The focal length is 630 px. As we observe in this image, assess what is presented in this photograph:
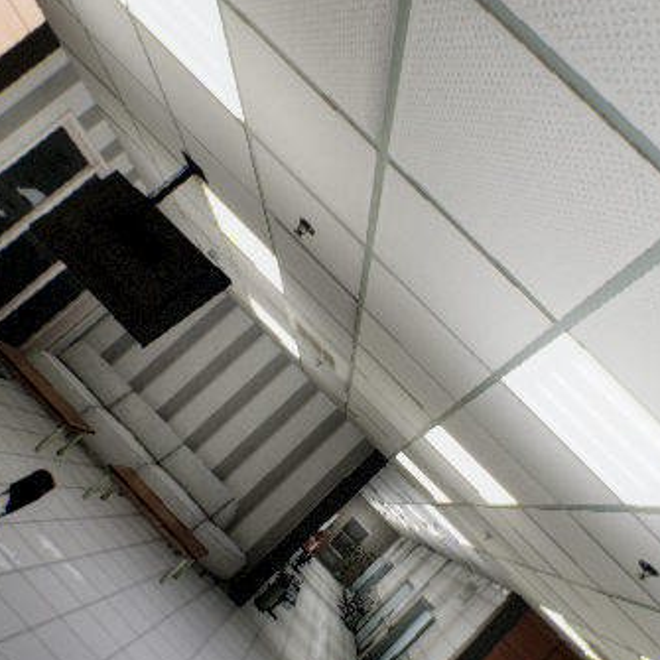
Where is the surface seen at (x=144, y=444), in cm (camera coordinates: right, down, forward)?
(-289, 186, 1001)

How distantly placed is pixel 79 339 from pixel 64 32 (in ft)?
19.1

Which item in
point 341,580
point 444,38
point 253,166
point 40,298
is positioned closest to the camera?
point 444,38

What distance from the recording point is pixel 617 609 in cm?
501

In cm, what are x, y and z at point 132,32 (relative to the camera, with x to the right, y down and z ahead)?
(-120, -181, 425)

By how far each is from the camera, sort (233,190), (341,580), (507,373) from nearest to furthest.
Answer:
(507,373) < (233,190) < (341,580)

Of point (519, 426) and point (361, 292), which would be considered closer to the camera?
point (519, 426)

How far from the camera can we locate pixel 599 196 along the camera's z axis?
5.78 feet

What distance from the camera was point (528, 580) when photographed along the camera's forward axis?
7.62 metres

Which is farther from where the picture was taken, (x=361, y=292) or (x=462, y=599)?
(x=462, y=599)

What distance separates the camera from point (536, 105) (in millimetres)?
1728

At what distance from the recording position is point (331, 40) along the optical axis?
236 cm

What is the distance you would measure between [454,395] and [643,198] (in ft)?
9.17

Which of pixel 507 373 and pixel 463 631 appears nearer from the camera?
pixel 507 373

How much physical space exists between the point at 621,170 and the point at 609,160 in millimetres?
40

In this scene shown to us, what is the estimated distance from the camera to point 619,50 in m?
1.41

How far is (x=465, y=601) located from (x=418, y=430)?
6.83 metres

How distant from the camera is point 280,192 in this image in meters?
4.16

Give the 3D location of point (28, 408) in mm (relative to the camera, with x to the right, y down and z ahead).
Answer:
(-4234, 1172, 9129)

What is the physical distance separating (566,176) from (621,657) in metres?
6.65

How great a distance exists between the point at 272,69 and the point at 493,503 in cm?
449

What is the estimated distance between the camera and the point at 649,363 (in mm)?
2115
